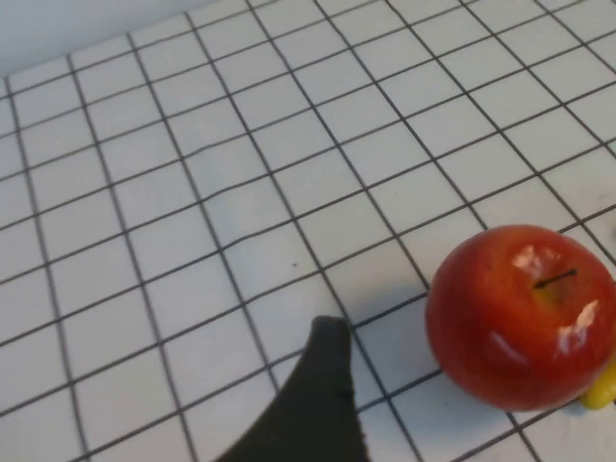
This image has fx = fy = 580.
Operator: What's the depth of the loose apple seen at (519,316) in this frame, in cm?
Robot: roughly 23.3cm
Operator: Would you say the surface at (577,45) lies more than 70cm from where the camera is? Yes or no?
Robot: no
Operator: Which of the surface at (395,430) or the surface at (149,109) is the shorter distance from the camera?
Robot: the surface at (395,430)
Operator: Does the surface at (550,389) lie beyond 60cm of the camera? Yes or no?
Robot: no
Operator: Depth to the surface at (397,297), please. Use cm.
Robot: roughly 31.5cm
